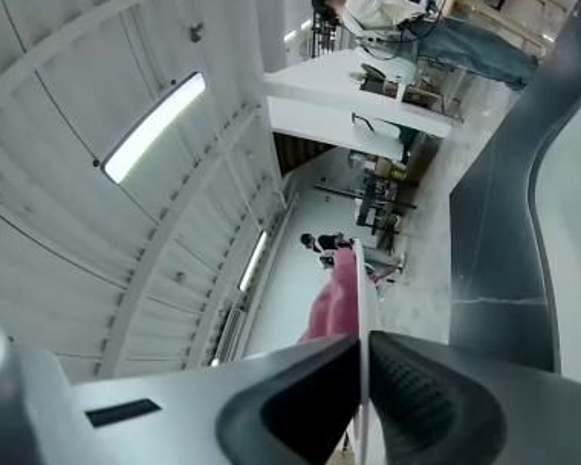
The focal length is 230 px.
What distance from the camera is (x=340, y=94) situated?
100.44 inches

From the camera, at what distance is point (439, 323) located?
1639mm

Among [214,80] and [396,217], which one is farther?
[396,217]

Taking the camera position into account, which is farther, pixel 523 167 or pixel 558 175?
pixel 523 167

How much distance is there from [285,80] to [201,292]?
3.306 metres

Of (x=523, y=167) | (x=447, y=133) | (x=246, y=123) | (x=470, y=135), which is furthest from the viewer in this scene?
(x=246, y=123)

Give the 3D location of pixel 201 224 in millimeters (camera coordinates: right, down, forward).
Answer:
(-1243, -107, 3274)

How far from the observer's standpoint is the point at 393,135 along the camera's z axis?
317.0 centimetres

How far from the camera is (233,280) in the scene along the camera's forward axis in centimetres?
418.7

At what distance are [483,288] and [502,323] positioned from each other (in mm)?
60

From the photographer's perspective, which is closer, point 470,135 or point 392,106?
point 470,135

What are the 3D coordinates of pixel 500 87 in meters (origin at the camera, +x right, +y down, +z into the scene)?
(1.628, -1.216, 1.135)

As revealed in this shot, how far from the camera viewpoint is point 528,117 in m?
0.156

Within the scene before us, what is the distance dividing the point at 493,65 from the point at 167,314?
13.301 ft

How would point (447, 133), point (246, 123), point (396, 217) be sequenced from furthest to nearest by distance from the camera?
1. point (396, 217)
2. point (246, 123)
3. point (447, 133)

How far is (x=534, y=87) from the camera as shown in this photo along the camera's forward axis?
5.58 inches

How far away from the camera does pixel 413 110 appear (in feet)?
7.578

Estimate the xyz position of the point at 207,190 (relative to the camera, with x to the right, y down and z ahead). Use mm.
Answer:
(-1142, -551, 3177)

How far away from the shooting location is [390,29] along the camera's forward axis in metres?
0.910

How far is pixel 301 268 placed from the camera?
4.461 m

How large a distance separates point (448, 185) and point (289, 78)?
250.8cm

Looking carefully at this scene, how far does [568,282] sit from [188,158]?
309.8 cm

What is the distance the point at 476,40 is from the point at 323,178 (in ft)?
12.646
